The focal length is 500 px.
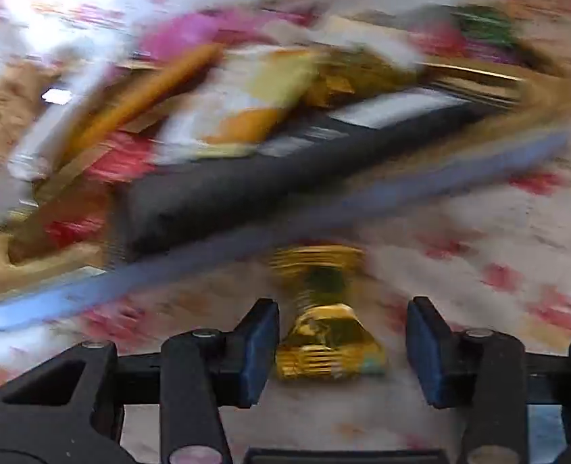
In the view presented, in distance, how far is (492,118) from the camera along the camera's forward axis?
18.2 centimetres

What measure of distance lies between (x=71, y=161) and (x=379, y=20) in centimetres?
17.0

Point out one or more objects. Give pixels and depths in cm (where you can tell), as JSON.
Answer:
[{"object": "tin tray", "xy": [278, 222]}, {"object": "floral cloth", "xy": [477, 225], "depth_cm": 18.9}]

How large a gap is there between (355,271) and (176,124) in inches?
3.66

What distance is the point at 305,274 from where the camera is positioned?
0.563 feet

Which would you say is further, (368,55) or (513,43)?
(513,43)

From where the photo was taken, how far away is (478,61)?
209mm

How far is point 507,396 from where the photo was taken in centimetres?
7.3

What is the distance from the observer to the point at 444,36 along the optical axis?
8.82 inches

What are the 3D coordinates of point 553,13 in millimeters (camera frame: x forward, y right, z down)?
(331, 209, -172)

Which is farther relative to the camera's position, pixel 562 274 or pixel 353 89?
pixel 353 89

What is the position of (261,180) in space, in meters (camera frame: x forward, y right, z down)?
(0.150, -0.007, -0.015)

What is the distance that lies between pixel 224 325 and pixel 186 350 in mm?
83

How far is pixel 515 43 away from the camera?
0.747 feet

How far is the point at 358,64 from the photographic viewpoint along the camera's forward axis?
0.196m

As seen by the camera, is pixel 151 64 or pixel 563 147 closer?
pixel 563 147

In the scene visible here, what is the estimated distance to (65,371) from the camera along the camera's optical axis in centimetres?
8.7

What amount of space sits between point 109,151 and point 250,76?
0.067m
